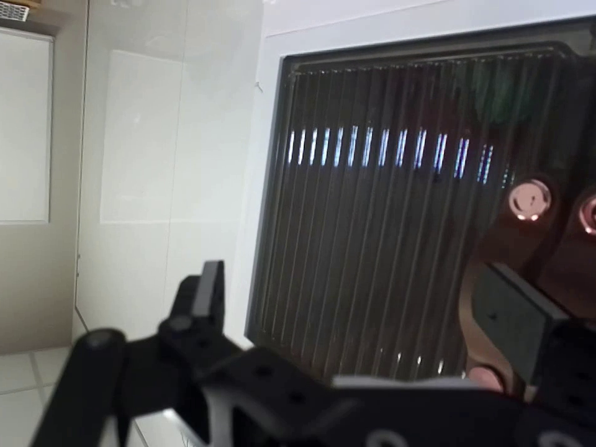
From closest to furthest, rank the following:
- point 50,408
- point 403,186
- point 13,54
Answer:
point 50,408 < point 403,186 < point 13,54

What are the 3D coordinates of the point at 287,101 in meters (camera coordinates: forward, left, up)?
(0.314, 0.007, 0.084)

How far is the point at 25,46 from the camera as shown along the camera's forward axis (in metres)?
1.930

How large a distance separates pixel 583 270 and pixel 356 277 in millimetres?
120

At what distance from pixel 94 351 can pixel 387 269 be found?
172 millimetres

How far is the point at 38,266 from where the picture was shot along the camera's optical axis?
2.113 m

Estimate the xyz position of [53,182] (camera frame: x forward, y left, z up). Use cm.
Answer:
(208.8, 117.0, 19.5)

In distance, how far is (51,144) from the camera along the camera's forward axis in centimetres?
205.8

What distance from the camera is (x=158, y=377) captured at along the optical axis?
109 mm

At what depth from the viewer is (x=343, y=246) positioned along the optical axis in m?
0.270

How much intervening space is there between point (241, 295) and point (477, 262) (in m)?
0.208

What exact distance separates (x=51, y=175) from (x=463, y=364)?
2267mm

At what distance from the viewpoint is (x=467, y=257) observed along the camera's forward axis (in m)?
0.208

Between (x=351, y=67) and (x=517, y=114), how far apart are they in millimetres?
104

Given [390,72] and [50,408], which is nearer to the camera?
[50,408]

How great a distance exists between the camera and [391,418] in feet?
0.267

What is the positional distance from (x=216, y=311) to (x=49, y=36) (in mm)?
2311

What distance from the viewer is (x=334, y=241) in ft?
0.906

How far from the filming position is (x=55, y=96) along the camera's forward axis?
6.668 ft

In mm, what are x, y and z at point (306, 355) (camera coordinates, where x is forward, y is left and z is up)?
(293, -5, -85)

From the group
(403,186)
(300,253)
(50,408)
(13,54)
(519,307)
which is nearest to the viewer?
(50,408)

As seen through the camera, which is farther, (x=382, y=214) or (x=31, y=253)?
(x=31, y=253)

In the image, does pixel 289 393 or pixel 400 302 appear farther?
pixel 400 302
